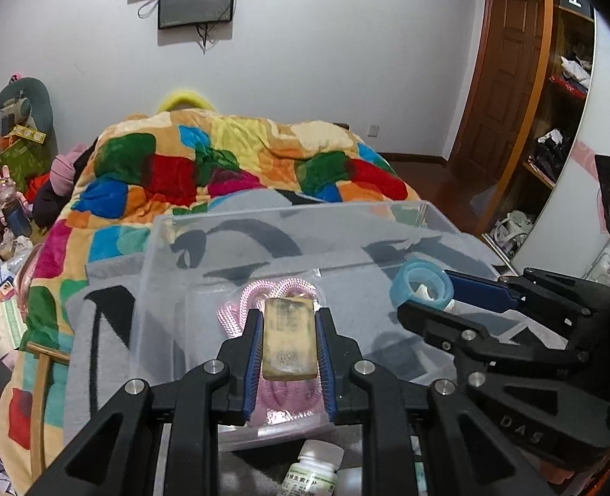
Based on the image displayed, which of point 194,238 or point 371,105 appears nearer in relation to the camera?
point 194,238

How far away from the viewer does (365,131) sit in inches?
72.03

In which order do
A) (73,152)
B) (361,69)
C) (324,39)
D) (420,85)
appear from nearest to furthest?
1. (73,152)
2. (324,39)
3. (361,69)
4. (420,85)

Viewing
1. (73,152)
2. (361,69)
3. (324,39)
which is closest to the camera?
(73,152)

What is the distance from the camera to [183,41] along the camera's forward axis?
100.2 cm

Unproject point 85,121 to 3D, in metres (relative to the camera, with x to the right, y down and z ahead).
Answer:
(-1.295, -0.766, 1.035)

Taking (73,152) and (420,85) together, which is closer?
(73,152)

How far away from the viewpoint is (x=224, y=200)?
0.434 metres

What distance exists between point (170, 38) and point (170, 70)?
0.204 m

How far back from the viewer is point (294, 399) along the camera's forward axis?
0.140 m

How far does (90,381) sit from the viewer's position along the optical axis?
136 millimetres

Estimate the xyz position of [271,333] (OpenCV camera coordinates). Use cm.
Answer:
(-1.4, 3.7, 10.9)

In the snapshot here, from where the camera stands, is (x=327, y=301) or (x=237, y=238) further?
(x=327, y=301)

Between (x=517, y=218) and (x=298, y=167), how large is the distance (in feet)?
4.464

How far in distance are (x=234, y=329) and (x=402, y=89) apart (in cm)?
207.9

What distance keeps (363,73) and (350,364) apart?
1895mm

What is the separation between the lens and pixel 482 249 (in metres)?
0.329

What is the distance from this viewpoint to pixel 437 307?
0.137 meters

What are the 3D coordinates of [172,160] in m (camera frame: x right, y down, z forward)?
(-0.309, -0.207, 0.542)

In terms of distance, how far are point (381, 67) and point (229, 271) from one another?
187.5cm

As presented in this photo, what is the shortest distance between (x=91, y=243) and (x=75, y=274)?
0.238 feet

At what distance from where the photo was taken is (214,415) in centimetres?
6.1

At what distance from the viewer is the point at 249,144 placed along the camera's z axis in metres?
0.714
